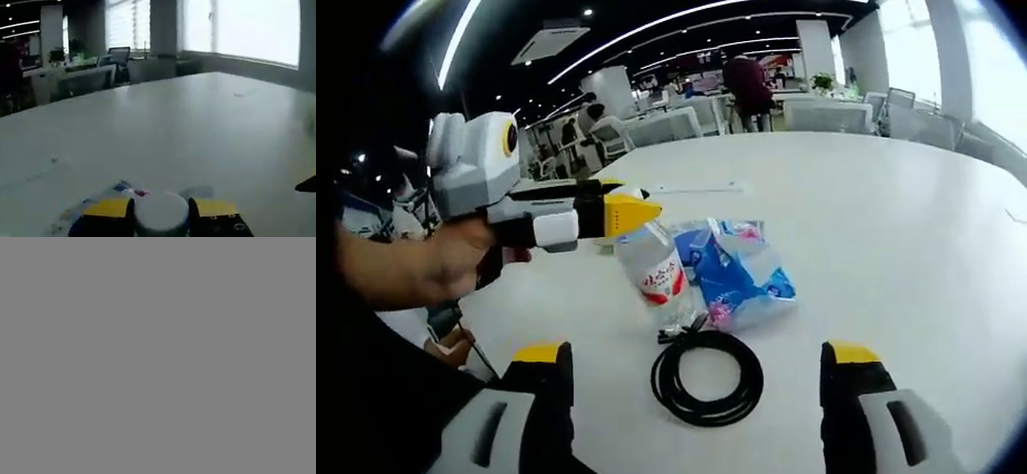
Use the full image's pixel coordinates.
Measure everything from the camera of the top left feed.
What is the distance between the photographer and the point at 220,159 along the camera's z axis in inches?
15.59

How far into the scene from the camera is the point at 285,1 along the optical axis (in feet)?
4.10

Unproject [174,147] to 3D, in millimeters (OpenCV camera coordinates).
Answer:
(40, 71, 459)

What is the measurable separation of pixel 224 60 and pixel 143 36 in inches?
70.16

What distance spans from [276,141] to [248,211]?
0.882 ft

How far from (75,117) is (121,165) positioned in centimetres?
36.6

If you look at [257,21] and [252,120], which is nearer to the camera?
[252,120]

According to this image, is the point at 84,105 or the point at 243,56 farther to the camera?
the point at 243,56

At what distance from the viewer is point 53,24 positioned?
4103mm

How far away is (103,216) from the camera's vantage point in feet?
0.26

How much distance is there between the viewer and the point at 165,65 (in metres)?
1.72

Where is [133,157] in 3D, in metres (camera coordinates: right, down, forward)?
(-0.059, 0.093, 0.426)

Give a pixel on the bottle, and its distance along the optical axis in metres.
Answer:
[161,225], 0.082 metres

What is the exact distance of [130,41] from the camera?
3532 millimetres

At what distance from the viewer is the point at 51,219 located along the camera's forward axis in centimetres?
25.7

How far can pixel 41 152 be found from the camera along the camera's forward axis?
0.45 meters

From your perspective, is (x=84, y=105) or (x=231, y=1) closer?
(x=84, y=105)

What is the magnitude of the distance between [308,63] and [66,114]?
75.97 inches
